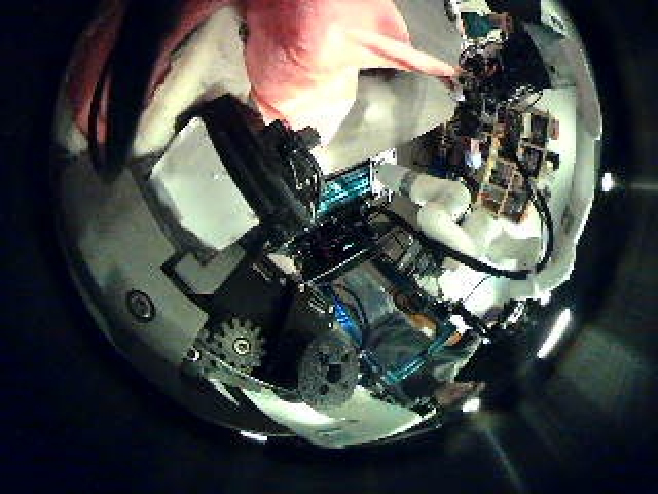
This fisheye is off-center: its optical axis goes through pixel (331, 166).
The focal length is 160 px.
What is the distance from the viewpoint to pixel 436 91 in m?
0.49

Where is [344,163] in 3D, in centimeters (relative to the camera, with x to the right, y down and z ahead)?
(3.2, -0.7, 38.1)

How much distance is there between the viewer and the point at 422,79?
432 mm

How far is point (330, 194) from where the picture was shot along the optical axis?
1.639 feet

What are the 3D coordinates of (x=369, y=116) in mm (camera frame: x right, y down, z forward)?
(94, -126, 374)

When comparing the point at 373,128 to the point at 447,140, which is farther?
the point at 447,140

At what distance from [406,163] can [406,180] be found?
5.048 feet

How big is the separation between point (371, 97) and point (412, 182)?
0.27 metres

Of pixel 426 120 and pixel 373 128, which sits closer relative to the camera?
pixel 373 128

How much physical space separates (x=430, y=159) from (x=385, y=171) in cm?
207.8

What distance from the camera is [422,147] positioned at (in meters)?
1.92

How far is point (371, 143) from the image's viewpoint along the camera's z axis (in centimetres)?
40.2

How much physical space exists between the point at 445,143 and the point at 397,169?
83.33 inches

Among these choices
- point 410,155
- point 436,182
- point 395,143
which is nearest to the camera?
point 436,182

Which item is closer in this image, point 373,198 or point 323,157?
point 323,157

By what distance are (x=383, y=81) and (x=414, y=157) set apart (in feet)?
5.85

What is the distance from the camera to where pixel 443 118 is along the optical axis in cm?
55.7

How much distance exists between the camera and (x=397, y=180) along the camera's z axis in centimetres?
47.2

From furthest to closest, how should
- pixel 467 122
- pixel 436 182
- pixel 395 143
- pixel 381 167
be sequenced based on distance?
1. pixel 381 167
2. pixel 395 143
3. pixel 436 182
4. pixel 467 122

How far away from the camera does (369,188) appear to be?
0.58 metres

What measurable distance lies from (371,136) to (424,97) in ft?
0.92

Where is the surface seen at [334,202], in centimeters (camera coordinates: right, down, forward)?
(0.9, 12.2, 52.0)

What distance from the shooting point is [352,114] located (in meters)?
0.35
